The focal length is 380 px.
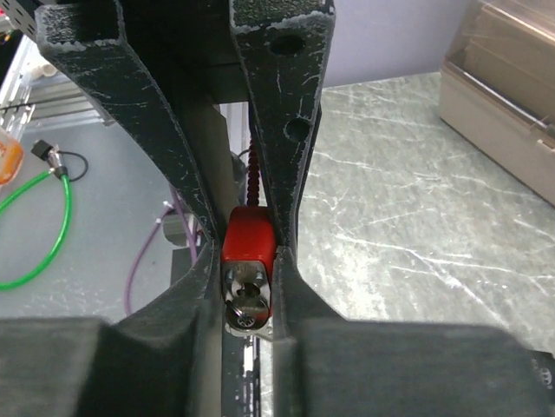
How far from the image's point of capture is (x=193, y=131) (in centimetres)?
12.2

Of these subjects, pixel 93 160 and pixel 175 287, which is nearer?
pixel 175 287

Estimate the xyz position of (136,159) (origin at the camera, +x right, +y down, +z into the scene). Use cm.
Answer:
(-26.4, -9.2, 69.5)

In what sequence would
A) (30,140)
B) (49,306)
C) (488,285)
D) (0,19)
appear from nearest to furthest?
(488,285), (49,306), (30,140), (0,19)

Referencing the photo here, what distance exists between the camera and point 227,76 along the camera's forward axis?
135 mm

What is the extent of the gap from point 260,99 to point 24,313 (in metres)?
0.64

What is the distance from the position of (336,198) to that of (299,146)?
48.4cm

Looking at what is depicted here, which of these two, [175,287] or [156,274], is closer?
[175,287]

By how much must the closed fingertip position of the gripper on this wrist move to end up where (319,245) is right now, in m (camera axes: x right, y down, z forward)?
(0.072, 0.036, 0.409)

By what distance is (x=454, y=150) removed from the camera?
604mm

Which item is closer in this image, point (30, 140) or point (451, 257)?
point (451, 257)

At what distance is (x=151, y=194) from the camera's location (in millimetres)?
647

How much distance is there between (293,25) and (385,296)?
18.80 inches

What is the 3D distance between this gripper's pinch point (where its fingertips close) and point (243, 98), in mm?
66

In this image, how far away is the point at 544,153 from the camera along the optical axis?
1.573ft

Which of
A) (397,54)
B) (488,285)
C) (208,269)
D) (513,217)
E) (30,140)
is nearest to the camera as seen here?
(208,269)

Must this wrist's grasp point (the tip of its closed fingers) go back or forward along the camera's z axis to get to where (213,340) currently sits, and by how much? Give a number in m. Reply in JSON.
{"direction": "back", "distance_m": 0.062}

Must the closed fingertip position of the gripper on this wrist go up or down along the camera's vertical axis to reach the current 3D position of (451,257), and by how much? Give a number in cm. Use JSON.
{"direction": "down", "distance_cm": 4.9}

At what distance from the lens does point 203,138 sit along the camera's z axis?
13.2 cm

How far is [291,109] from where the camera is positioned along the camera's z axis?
0.10 m

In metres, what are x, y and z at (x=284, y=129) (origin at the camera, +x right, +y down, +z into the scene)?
(0.002, -0.023, 0.112)

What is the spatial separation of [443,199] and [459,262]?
10.0cm

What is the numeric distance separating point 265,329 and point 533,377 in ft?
0.37

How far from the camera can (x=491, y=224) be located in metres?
0.54

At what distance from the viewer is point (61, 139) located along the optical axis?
0.76 m

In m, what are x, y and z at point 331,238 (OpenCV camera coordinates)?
(0.080, 0.044, 0.561)

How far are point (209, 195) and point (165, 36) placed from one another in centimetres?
5.5
